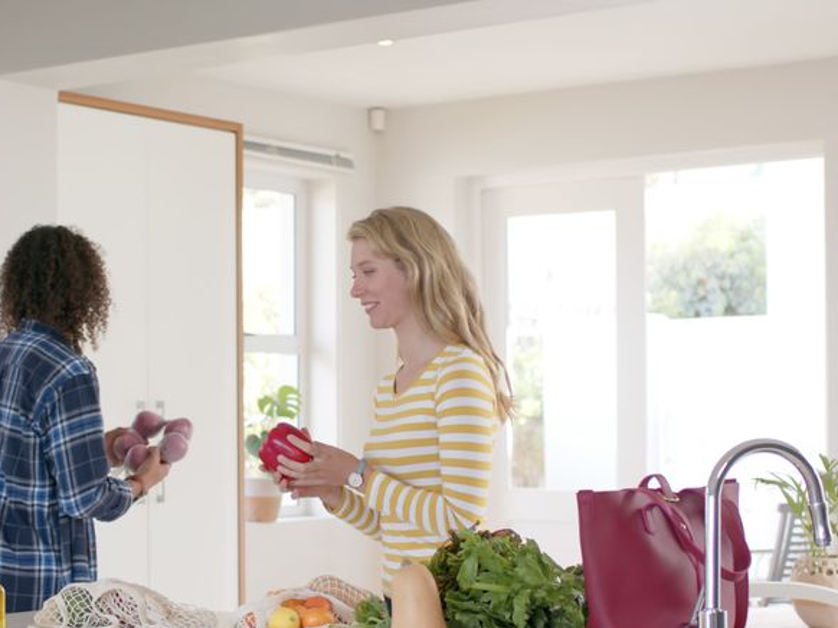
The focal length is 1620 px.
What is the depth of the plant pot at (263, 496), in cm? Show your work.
Edge pixels: (261, 474), (261, 523)
True size: about 19.4 cm
Size in the image = 523 - 474 = 49 px
Distance = focal length * true size / size in the image = 1620 * 19.4 / 49 = 641.4 cm
